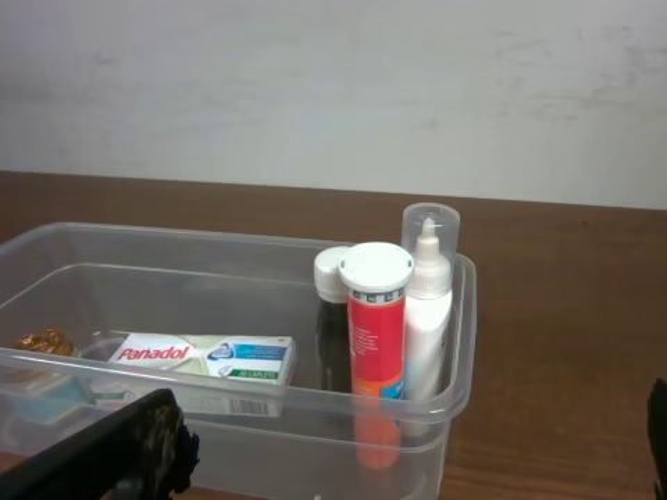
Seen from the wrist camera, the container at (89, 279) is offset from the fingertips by 9.5 in to the left.
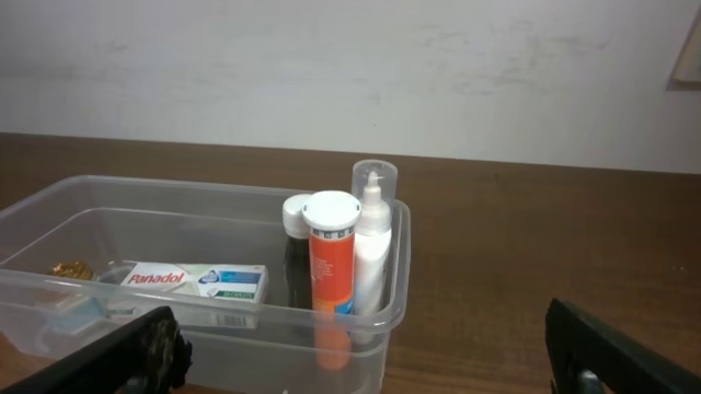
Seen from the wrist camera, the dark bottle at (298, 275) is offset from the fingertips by 1.4 in to the left.
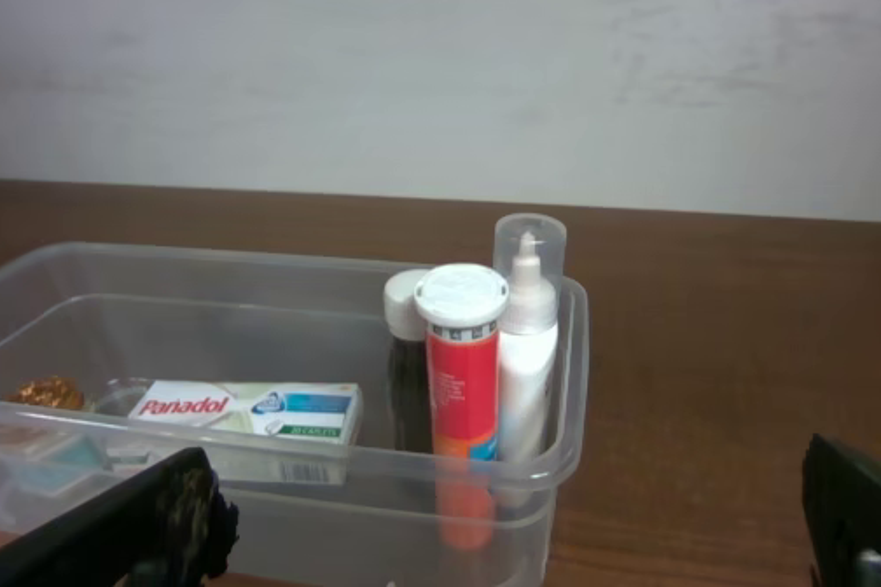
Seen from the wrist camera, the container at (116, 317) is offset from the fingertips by 9.2 in to the left.
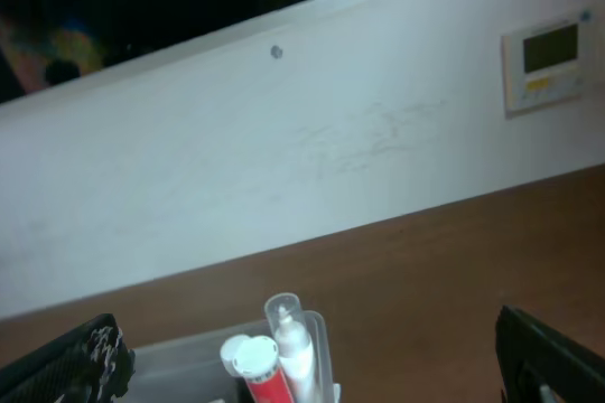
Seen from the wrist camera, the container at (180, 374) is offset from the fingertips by 4.7 in to the left.
